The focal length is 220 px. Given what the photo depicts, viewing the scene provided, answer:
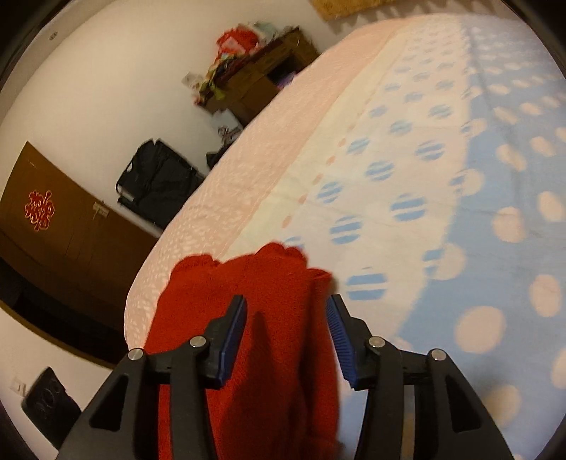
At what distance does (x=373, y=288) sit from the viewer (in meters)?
0.141

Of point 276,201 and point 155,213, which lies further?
point 155,213

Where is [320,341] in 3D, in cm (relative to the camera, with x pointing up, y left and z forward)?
(-5.8, -2.1, 12.0)

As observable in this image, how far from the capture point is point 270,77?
1.509m

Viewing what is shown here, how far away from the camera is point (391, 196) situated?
0.546 feet

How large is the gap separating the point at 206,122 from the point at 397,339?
213.6 cm

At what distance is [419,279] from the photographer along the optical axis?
0.401 feet

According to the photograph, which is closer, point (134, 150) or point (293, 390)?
point (293, 390)

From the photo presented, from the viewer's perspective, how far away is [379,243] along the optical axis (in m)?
0.155

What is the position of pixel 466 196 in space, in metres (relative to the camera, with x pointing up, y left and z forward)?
(0.036, -0.136, 0.119)

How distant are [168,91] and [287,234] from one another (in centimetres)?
203.9

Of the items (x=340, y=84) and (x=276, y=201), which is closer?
(x=276, y=201)

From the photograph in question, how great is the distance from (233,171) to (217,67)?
139.1 cm

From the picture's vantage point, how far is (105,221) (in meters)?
1.268

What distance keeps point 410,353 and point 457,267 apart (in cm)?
7.9

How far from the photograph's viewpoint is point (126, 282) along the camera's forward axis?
149.8 cm

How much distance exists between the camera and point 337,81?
0.346 m
